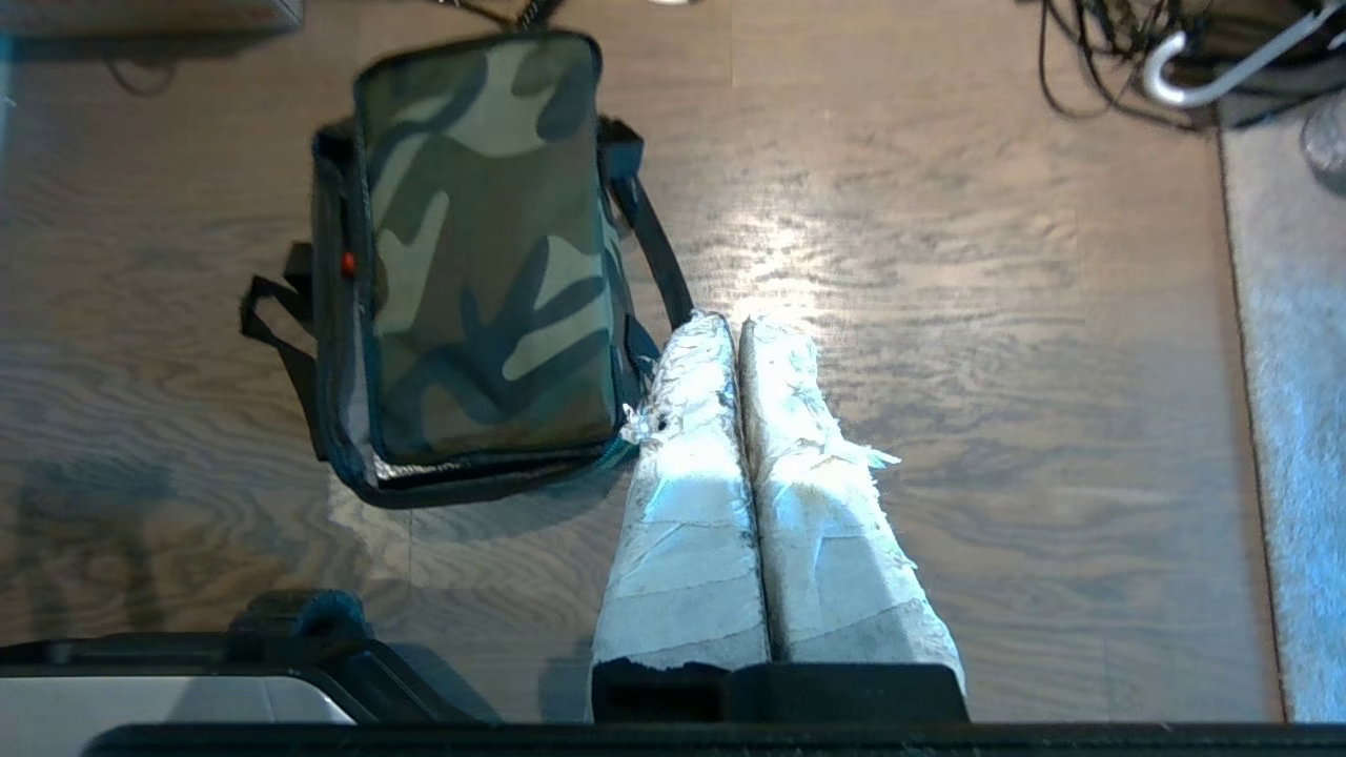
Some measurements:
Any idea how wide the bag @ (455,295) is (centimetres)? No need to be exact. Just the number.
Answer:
38
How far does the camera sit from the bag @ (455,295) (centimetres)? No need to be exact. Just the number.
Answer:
45
